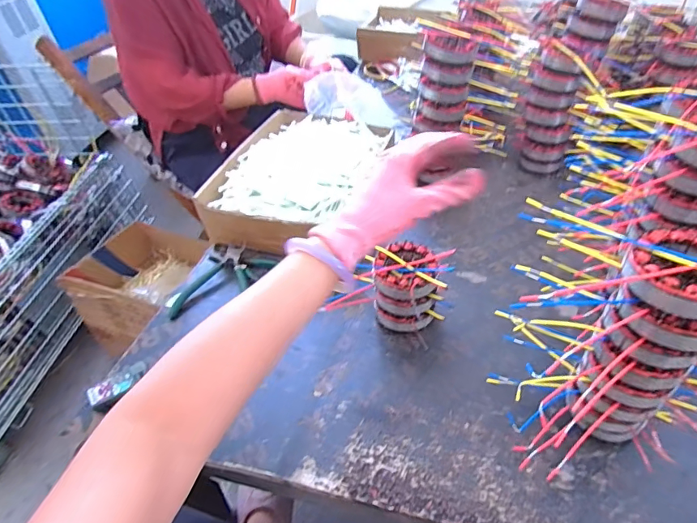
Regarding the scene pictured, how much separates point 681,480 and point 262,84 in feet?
3.40

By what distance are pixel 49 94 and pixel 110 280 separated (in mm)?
521

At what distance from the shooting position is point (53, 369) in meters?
1.24

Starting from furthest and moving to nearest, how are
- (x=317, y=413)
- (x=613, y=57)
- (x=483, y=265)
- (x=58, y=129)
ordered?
(x=58, y=129) → (x=613, y=57) → (x=483, y=265) → (x=317, y=413)

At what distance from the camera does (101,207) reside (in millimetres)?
1425

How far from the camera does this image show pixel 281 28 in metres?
1.22

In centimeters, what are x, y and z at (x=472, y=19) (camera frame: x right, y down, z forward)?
(25.1, -48.1, 89.1)

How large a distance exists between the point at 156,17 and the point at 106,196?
2.041ft

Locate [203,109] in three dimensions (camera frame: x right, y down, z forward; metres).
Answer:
(-0.320, -0.346, 1.097)

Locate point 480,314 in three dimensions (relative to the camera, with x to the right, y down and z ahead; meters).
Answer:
(0.191, 0.076, 0.628)

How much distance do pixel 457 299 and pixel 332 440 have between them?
266 millimetres

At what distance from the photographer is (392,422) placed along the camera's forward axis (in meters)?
0.53

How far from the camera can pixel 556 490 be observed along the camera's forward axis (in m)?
0.45

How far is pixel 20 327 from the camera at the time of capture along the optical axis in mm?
1179

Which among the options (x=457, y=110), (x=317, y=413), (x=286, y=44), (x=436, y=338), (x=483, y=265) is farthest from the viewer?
(x=286, y=44)

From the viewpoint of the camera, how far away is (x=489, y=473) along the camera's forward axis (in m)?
0.48

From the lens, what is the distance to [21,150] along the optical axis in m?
1.43

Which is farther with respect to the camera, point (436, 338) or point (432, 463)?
point (436, 338)

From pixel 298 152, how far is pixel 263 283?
1.632 ft

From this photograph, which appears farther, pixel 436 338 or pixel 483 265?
pixel 483 265

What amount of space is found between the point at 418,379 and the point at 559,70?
1.981 feet

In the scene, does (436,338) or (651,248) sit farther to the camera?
(436,338)

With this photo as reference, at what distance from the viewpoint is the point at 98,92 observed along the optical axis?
1338 mm
